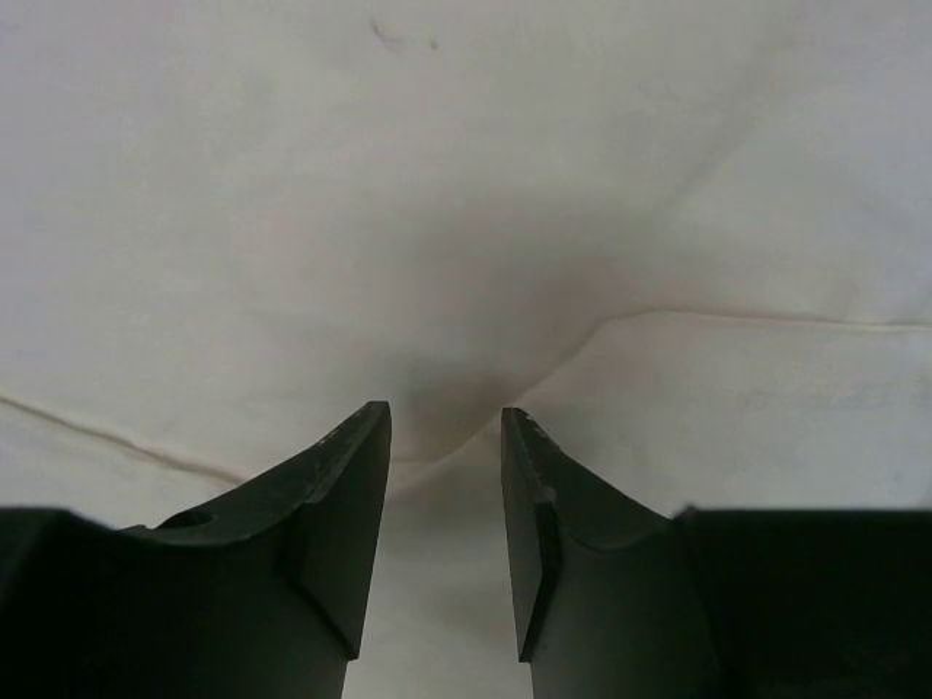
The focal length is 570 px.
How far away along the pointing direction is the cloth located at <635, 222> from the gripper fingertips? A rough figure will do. 4 centimeters.
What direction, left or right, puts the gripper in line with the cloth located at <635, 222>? Right.
